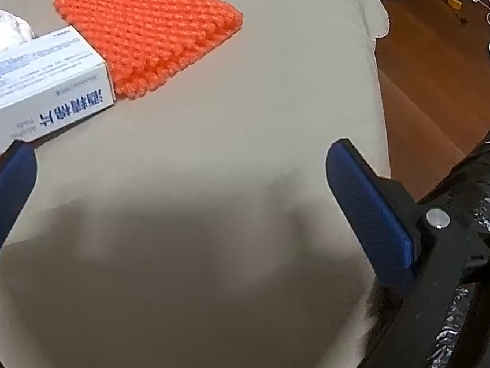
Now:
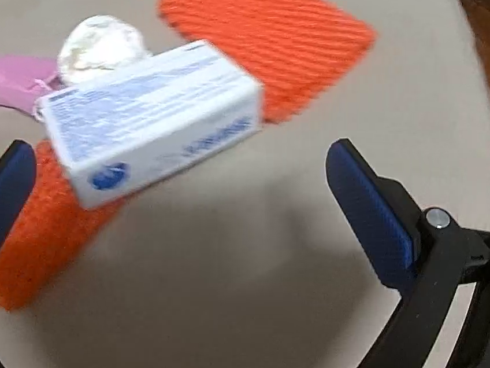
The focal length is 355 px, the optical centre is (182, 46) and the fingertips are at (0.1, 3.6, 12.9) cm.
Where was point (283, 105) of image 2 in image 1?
[135, 81]
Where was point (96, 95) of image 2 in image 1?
out of view
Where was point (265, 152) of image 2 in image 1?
[119, 123]
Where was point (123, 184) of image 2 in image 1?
out of view
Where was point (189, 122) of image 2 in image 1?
[37, 93]
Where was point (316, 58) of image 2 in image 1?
[174, 38]
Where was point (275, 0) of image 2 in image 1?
out of view
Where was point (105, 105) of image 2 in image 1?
out of view
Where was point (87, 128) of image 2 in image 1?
out of view
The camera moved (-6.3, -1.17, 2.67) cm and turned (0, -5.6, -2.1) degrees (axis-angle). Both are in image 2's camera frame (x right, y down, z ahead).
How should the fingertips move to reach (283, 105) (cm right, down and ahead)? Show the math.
Match in image 1: (135, 81)
Lens distortion: small
Corrected for the turn = (135, 81) rotated by (0, 5.6, 2.1) degrees = (169, 80)
Shift in x = 169 - 283 = -114 px
Pixels from centre = 169 - 182 = -13 px
Depth = (focal length * move right - pixels from centre * move ahead) / shift = (355 * (-6.3) - (-13) * 2.67) / (-114) = (-2236.5 - (-34.71)) / (-114) = -2201.79 / (-114) = 19.3 cm
Right of the camera ~ 5.7 cm
Down from the camera ~ 3.3 cm
Offset = (right, down, depth) - fingertips = (5.7, 3.3, 19.3) - (0.1, 3.6, 12.9) = (5.6, -0.3, 6.4) cm
Between the fingers? no
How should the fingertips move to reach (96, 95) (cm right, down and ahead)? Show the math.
Match in image 1: out of view, so can't triangulate
Depth by eye ~ 17.1 cm
Right of the camera = (x - centre x) * depth / focal length = (96 - 182) * 17.1 / 355 = -4.1 cm
Down from the camera = (y - centre y) * depth / focal length = (95 - 46) * 17.1 / 355 = 2.4 cm
Offset = (right, down, depth) - fingertips = (-4.1, 2.4, 17.1) - (0.1, 3.6, 12.9) = (-4.2, -1.2, 4.2) cm
Between the fingers? no
